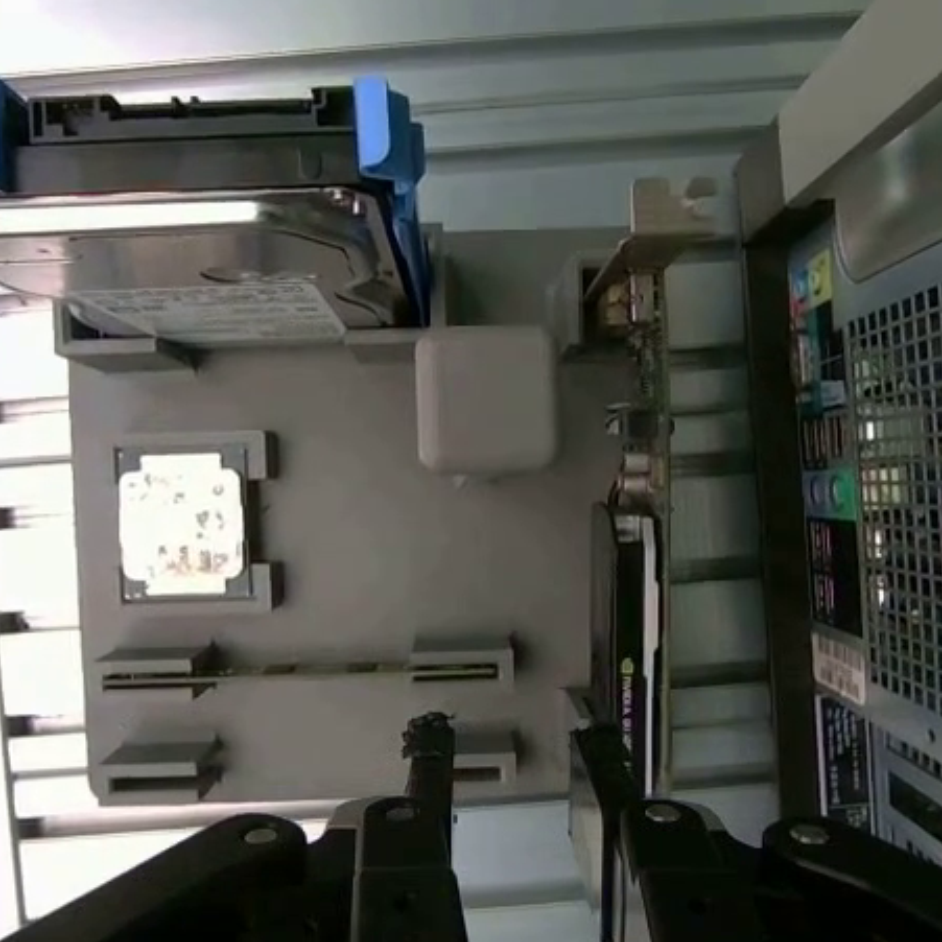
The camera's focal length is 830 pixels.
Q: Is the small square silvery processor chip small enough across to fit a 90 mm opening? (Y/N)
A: Y
